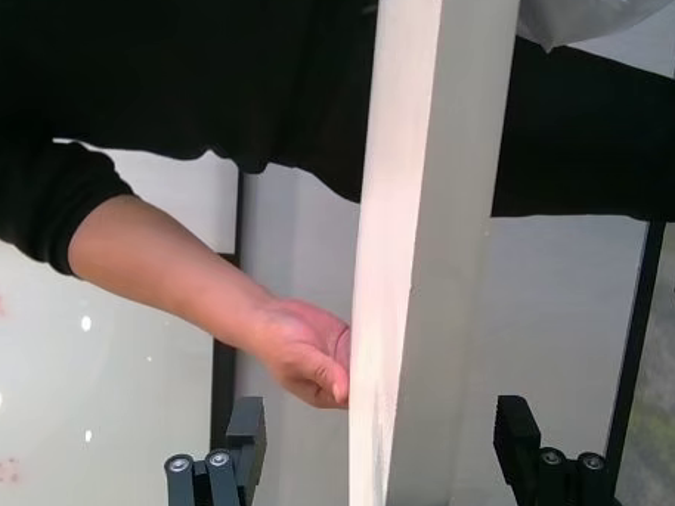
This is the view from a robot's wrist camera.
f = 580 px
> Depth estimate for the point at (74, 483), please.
56.7 inches
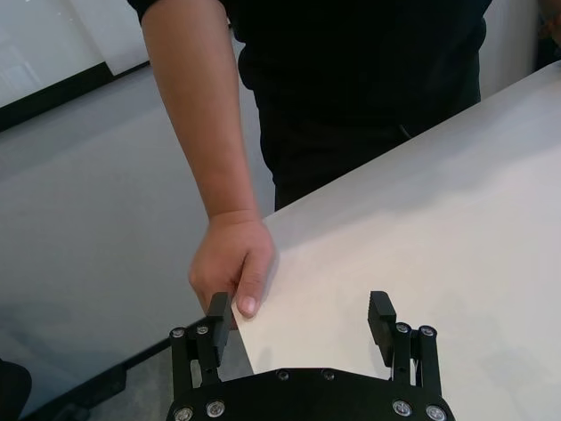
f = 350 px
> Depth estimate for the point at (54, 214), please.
44.7 inches
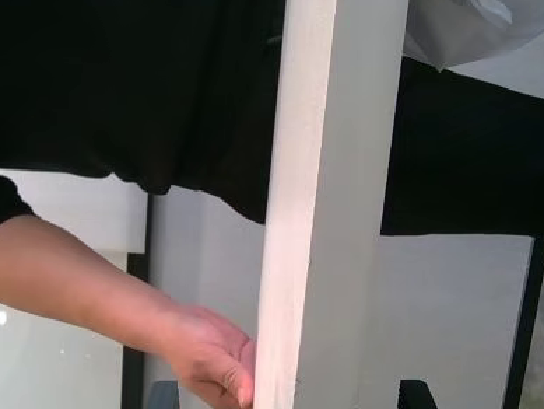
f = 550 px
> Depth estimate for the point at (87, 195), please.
50.1 inches
